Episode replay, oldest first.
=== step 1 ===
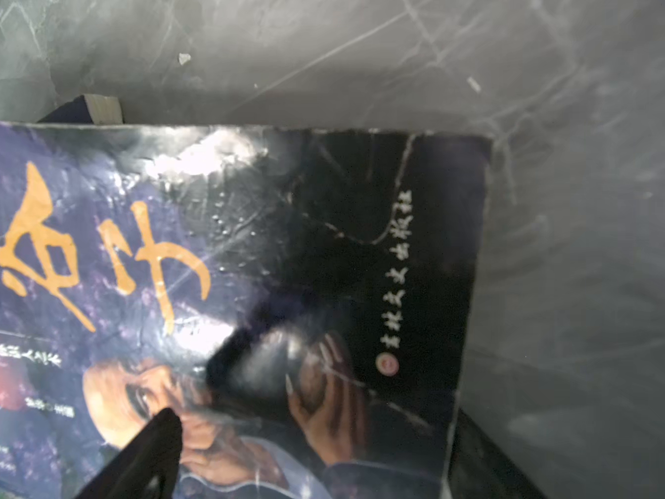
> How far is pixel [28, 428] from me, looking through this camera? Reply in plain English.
It's about 12.4 cm away.
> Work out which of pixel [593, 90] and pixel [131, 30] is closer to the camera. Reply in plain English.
Pixel [593, 90], I think.
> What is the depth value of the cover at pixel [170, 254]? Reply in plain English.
Somewhere near 8.4 cm.
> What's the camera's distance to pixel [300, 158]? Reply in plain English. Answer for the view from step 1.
About 7.1 cm from the camera.
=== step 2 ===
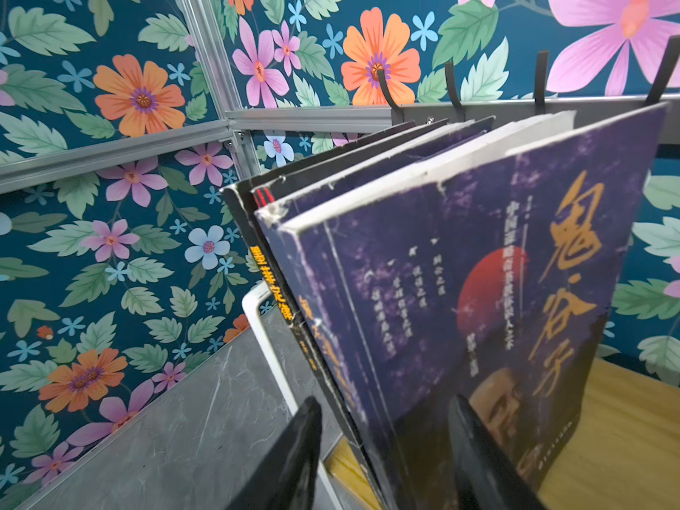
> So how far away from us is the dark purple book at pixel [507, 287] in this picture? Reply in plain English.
It's roughly 11.1 cm from the lens.
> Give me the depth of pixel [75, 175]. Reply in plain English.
Around 48.9 cm.
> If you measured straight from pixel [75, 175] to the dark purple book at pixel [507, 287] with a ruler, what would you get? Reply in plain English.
60.6 cm or so.
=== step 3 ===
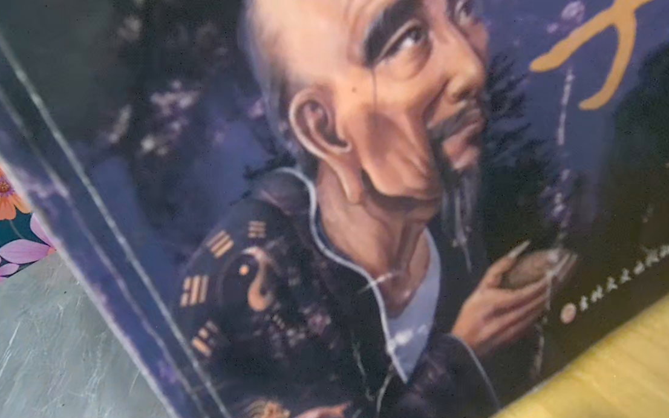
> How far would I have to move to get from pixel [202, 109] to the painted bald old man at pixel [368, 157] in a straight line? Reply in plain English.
Roughly 3.0 cm.
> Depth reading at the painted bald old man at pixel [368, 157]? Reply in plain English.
Close to 7.8 cm.
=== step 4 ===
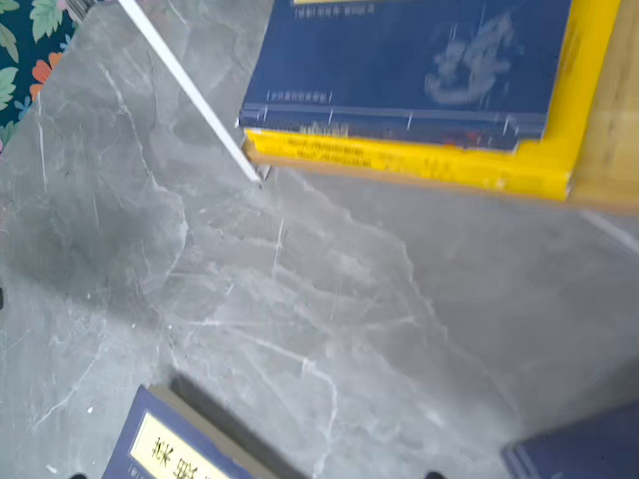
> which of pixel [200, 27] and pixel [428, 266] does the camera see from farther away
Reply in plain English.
Farther: pixel [200, 27]
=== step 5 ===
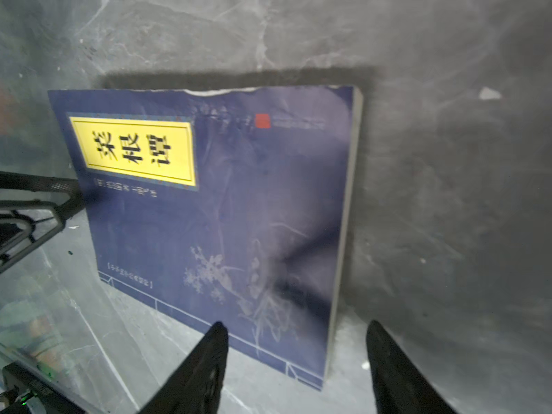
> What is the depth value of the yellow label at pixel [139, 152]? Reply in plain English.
It's about 14.2 cm away.
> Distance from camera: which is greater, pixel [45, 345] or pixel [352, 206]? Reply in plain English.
It's pixel [45, 345].
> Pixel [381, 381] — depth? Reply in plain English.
7.9 cm or so.
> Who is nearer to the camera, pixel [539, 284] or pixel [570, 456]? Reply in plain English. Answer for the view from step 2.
Pixel [539, 284] is closer.
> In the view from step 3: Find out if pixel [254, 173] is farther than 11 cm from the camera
No.
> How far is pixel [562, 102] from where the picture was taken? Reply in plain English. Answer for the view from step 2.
22.4 cm from the camera.
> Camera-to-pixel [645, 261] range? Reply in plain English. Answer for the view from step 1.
The camera is 7.4 cm from pixel [645, 261].
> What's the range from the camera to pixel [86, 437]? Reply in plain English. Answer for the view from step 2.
Maybe 58.3 cm.
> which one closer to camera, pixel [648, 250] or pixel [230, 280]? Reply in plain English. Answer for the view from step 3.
Pixel [230, 280] is nearer the lens.
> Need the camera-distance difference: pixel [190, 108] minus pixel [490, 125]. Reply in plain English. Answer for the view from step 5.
Depth difference is 4.2 cm.
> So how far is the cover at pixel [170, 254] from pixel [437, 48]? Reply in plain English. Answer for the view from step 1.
I'd say 8.1 cm.
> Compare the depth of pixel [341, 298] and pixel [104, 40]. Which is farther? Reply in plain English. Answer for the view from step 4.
Looks like pixel [104, 40].
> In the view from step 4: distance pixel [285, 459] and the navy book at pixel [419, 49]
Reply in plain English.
Close to 25.5 cm.
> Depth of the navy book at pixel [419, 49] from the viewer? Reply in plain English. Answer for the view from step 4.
Depth: 26.6 cm.
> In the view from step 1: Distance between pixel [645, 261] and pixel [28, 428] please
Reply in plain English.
I'd say 19.8 cm.
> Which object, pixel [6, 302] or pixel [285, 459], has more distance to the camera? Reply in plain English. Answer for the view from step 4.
Probably pixel [6, 302].
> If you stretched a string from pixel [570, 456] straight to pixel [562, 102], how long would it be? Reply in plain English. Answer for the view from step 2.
~26.6 cm
